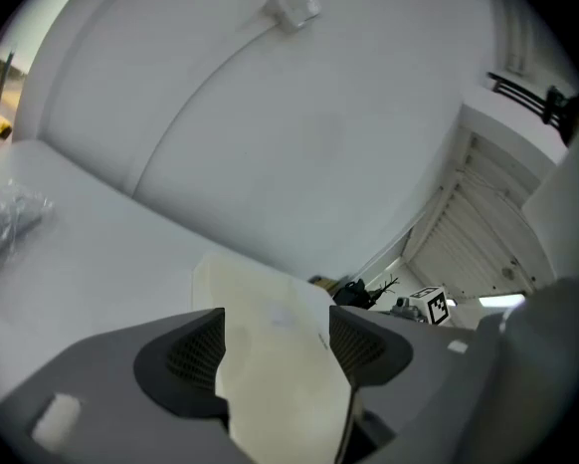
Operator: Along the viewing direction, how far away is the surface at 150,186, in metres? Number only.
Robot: 0.26
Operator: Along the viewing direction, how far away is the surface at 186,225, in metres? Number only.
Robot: 0.36
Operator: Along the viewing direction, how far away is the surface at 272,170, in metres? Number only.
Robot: 0.39
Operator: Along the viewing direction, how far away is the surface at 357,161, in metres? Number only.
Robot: 0.51
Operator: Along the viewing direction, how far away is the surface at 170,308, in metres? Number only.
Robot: 0.16
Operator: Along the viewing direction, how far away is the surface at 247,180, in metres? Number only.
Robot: 0.37
